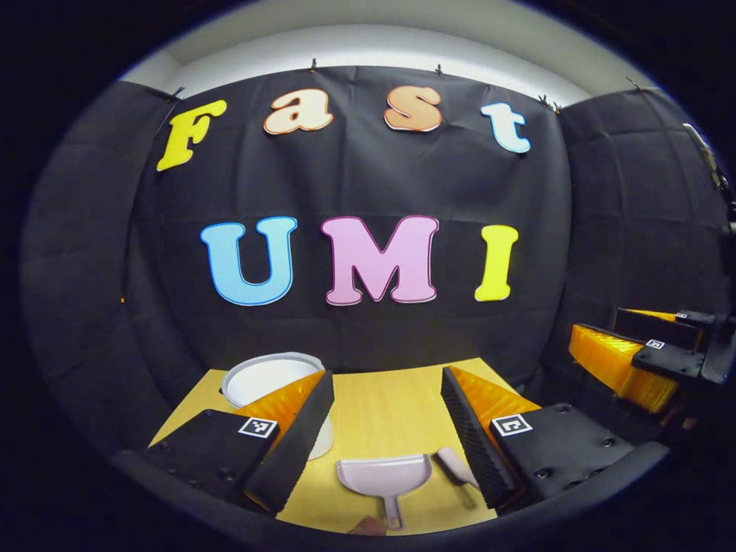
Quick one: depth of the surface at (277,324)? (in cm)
58.8 centimetres.

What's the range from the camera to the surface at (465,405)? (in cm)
8.6 centimetres.

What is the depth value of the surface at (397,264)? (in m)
0.549 metres.

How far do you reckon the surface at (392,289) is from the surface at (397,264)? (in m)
0.069 metres.

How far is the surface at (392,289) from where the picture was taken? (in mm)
565 millimetres.

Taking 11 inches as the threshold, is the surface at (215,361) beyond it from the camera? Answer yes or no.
Yes.

